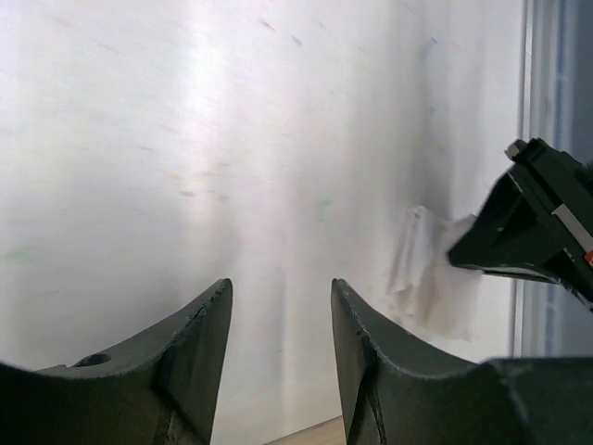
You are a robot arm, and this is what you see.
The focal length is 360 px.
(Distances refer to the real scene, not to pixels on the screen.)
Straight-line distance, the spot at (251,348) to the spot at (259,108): 12.5 cm.
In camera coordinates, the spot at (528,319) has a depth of 38.2 cm.
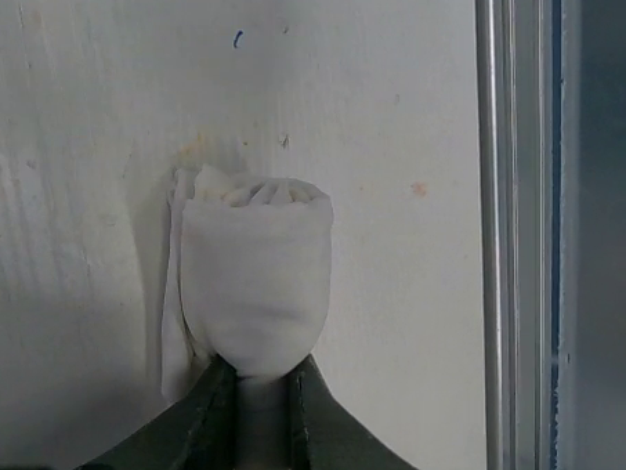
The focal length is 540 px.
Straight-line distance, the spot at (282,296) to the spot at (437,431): 14.4 cm.
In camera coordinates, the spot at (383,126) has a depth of 19.2 cm.
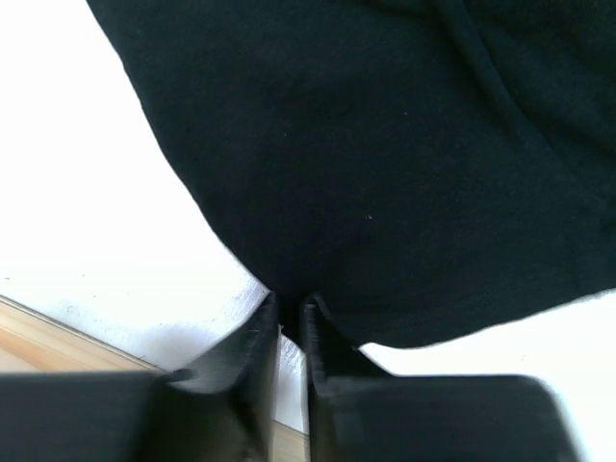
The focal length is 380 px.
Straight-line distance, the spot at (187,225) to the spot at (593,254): 16.3 cm.
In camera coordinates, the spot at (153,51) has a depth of 12.4 cm.
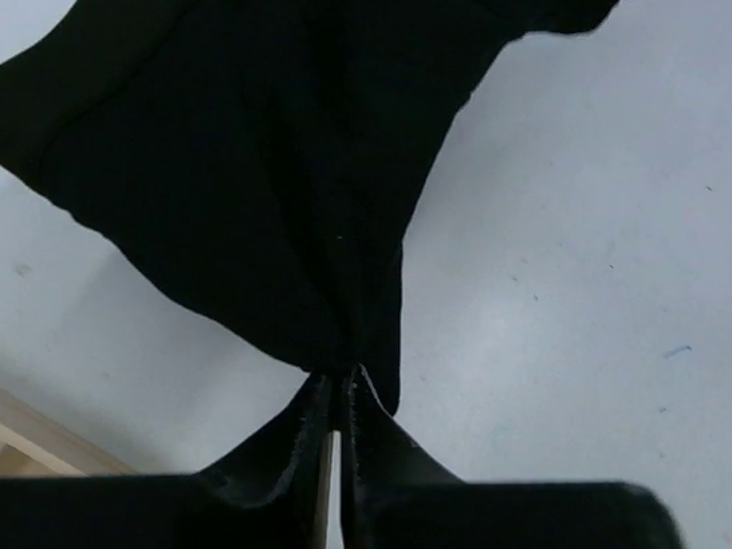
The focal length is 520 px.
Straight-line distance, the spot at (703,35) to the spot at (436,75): 33.8 cm.
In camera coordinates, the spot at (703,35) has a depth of 43.9 cm.
